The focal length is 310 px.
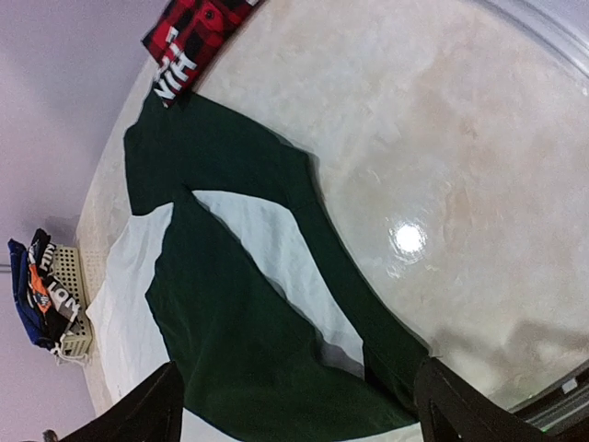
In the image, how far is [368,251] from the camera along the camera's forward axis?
20.7 cm

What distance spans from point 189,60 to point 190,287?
0.877 feet

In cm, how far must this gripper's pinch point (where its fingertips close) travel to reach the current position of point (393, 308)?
11.6

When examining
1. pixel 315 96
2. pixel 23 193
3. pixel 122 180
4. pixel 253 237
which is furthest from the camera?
pixel 23 193

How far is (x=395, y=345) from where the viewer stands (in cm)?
18.2

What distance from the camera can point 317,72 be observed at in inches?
9.74

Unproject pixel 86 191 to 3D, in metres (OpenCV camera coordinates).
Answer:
(-0.569, -0.078, 0.724)

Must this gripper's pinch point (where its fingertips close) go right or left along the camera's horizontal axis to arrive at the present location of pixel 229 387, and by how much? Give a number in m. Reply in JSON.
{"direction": "left", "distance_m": 0.062}

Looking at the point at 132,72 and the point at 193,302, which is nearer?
the point at 193,302

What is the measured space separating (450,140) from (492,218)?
5.5 cm

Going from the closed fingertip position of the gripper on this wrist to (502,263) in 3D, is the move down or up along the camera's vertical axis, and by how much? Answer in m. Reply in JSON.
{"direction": "up", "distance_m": 0.028}

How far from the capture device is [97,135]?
0.616 m

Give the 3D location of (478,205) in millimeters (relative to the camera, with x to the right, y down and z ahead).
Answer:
(107, -8, 163)

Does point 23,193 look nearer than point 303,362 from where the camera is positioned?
No

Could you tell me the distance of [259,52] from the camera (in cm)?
29.8

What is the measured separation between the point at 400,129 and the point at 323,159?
6.5cm

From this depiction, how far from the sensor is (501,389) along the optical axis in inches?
5.48

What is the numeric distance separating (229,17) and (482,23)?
0.268m

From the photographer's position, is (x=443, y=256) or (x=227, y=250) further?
(x=227, y=250)

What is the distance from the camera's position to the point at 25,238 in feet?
2.334

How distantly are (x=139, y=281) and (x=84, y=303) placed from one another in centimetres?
38.7

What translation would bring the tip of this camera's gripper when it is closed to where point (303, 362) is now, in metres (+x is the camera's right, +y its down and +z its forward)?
(0.004, 0.048, 0.114)

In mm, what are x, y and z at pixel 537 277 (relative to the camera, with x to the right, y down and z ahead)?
(134, 32, 137)

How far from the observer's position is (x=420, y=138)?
189 millimetres

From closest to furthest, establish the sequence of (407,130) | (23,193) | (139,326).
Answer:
(407,130) → (139,326) → (23,193)

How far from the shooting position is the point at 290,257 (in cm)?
24.9

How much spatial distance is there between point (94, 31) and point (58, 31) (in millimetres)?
73
